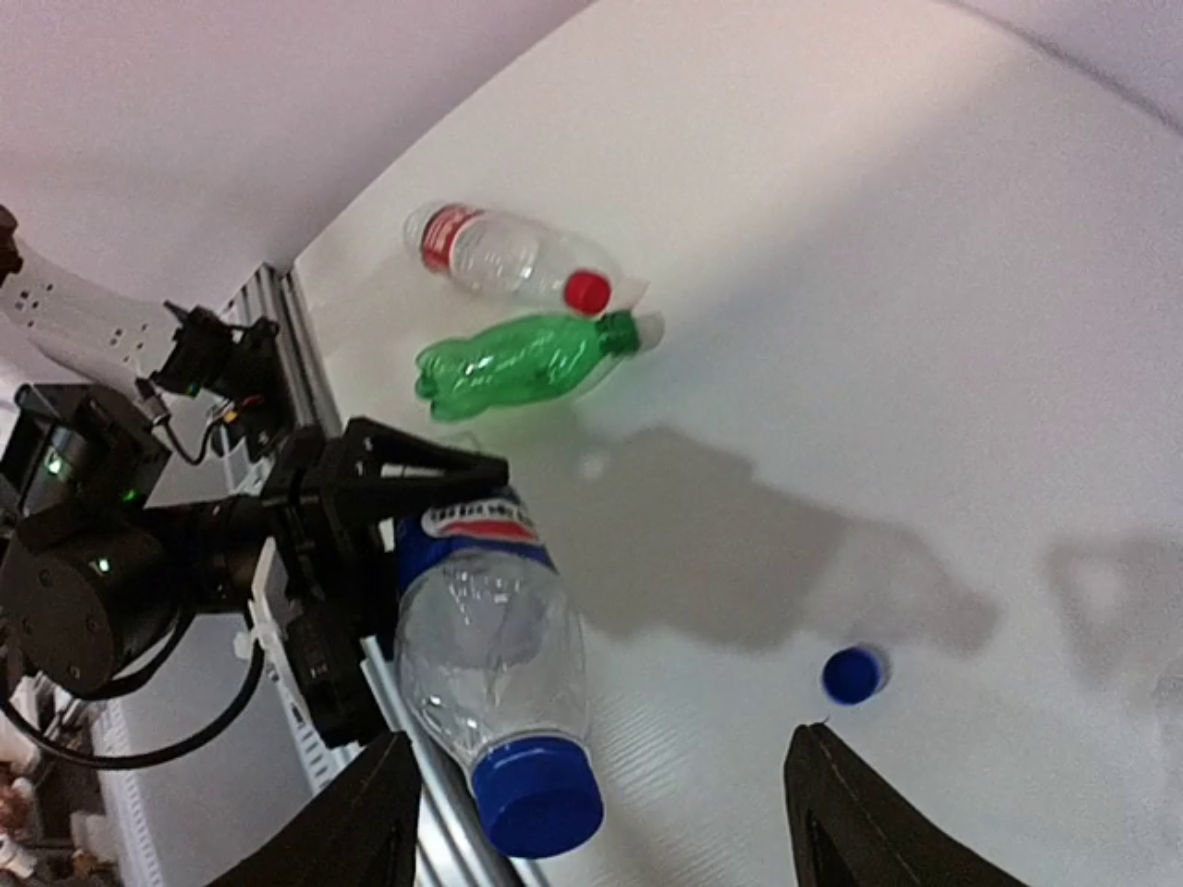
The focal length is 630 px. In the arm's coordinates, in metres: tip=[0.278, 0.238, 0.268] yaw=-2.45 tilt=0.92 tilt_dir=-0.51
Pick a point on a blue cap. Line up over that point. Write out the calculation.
Blue cap: pixel (856, 669)
Going straight down, the gripper lands at: (808, 704)
Offset right in the image ≈ 0.028 m
Offset up in the image ≈ 0.017 m
Image right, in the arm's axes = (cos(yaw), sin(yaw)) = (cos(-2.45), sin(-2.45)) = (-0.770, -0.638)
Image up, in the arm's axes = (-sin(yaw), cos(yaw)) = (0.638, -0.770)
Move = offset right × image right + offset up × image up = 0.028 × (-0.770, -0.638) + 0.017 × (0.638, -0.770) = (-0.011, -0.031) m
New position = tip + move = (0.278, 0.238) + (-0.011, -0.031) = (0.267, 0.207) m
Distance to move = √((-0.011)² + (-0.031)²) = 0.033 m
Lined up before the move (within 0.02 m)? 0.033 ≥ 0.02, so no
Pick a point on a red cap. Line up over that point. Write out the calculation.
Red cap: pixel (588, 291)
Going straight down, the gripper lands at: (808, 704)
Offset right in the image ≈ -0.106 m
Offset up in the image ≈ 0.275 m
Image right, in the arm's axes = (cos(yaw), sin(yaw)) = (cos(-2.45), sin(-2.45)) = (-0.770, -0.638)
Image up, in the arm's axes = (-sin(yaw), cos(yaw)) = (0.638, -0.770)
Move = offset right × image right + offset up × image up = -0.106 × (-0.770, -0.638) + 0.275 × (0.638, -0.770) = (0.257, -0.144) m
New position = tip + move = (0.278, 0.238) + (0.257, -0.144) = (0.535, 0.094) m
Distance to move = √(0.257² + (-0.144)²) = 0.295 m
Lined up before the move (within 0.02 m)? 0.295 ≥ 0.02, so no
